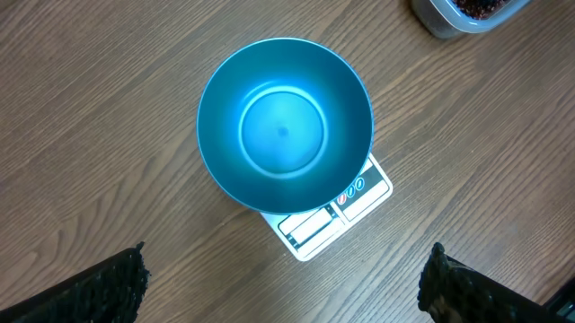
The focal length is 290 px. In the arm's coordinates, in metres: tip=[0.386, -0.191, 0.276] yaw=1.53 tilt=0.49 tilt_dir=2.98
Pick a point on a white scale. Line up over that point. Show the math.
White scale: at (308, 230)
Going straight down, the gripper lands at: (274, 201)
Error right in the image ≈ 0.044 m
Error up in the image ≈ -0.042 m
Image right, in the arm's axes = (cos(yaw), sin(yaw)) = (cos(1.53), sin(1.53)) = (0.041, 0.999)
Image up, in the arm's axes = (-sin(yaw), cos(yaw)) = (-0.999, 0.041)
Move = error right × image right + error up × image up = 0.044 × (0.041, 0.999) + (-0.042) × (-0.999, 0.041) = (0.044, 0.042) m
Target = tip + move = (0.386, -0.191) + (0.044, 0.042) = (0.430, -0.149) m
Distance to move = √(0.044² + 0.042²) = 0.061 m
Lined up before moving (within 0.02 m)? 0.061 ≥ 0.02, so no
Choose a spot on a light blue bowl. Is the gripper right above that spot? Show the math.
Light blue bowl: at (284, 125)
Going straight down, the gripper lands at: (274, 201)
Error right in the image ≈ 0.011 m
Error up in the image ≈ 0.085 m
Image right, in the arm's axes = (cos(yaw), sin(yaw)) = (cos(1.53), sin(1.53)) = (0.041, 0.999)
Image up, in the arm's axes = (-sin(yaw), cos(yaw)) = (-0.999, 0.041)
Move = error right × image right + error up × image up = 0.011 × (0.041, 0.999) + 0.085 × (-0.999, 0.041) = (-0.084, 0.014) m
Target = tip + move = (0.386, -0.191) + (-0.084, 0.014) = (0.302, -0.177) m
Distance to move = √((-0.084)² + 0.014²) = 0.085 m
Lined up (within 0.02 m)? 0.085 ≥ 0.02, so no
